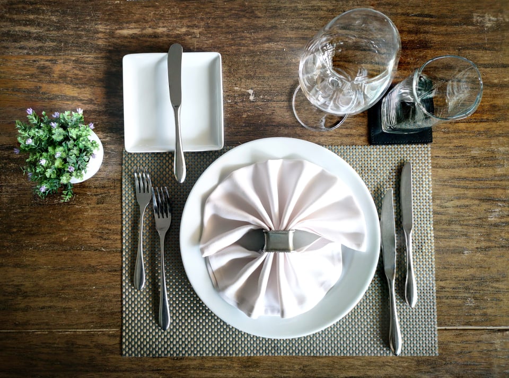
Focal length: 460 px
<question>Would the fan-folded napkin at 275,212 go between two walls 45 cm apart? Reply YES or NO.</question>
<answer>YES</answer>
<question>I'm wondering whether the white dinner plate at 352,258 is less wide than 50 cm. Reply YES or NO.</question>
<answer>YES</answer>
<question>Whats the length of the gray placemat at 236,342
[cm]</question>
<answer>45.6</answer>
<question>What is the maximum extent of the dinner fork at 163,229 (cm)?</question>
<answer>20.5</answer>
